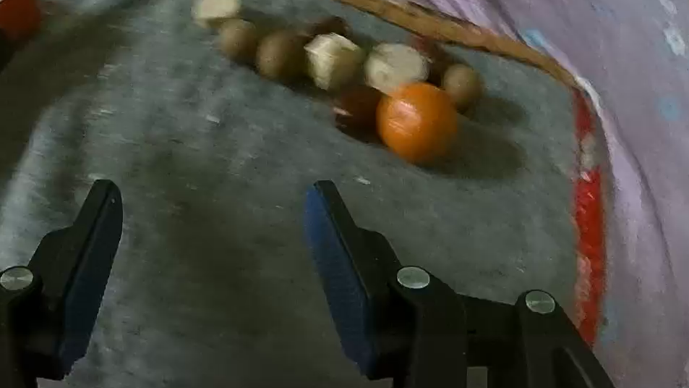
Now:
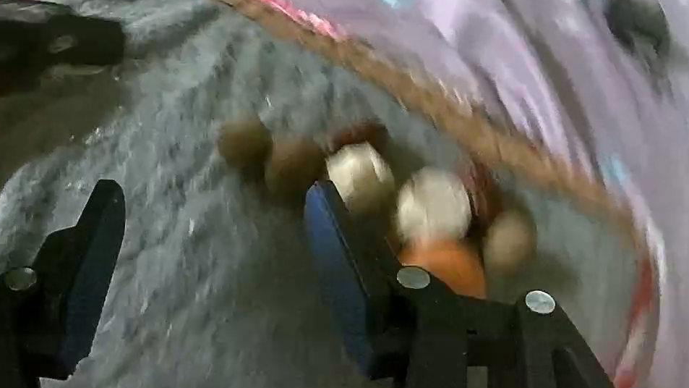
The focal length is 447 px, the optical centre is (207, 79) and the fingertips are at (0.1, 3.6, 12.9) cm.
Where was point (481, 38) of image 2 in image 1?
out of view
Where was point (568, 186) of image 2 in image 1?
[498, 47]
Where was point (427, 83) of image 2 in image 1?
out of view
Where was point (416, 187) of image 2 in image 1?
[380, 54]
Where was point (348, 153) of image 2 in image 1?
[321, 39]
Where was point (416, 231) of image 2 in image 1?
[387, 81]
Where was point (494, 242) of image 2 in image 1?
[450, 84]
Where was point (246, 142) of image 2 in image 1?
[241, 44]
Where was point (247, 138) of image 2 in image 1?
[241, 41]
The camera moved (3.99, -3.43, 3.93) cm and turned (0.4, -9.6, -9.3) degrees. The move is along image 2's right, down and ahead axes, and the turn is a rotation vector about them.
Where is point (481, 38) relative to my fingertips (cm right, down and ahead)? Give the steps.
In image 1: out of view, so can't triangulate
Estimated depth ~ 21.0 cm
Right of the camera ~ 14.9 cm
Down from the camera ~ -2.2 cm
From the fingertips = (right, down, depth) - fingertips = (14.9, -2.2, 21.0) - (0.1, 3.6, 12.9) = (14.8, -5.8, 8.1) cm
Between the fingers? no
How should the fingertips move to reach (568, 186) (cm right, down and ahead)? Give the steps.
In image 1: (498, 47)
Lens distortion: too large to triangulate
Estimated depth ~ 14.1 cm
Right of the camera ~ 15.5 cm
Down from the camera ~ 4.6 cm
From the fingertips = (right, down, depth) - fingertips = (15.5, 4.6, 14.1) - (0.1, 3.6, 12.9) = (15.4, 1.0, 1.2) cm
Between the fingers? no
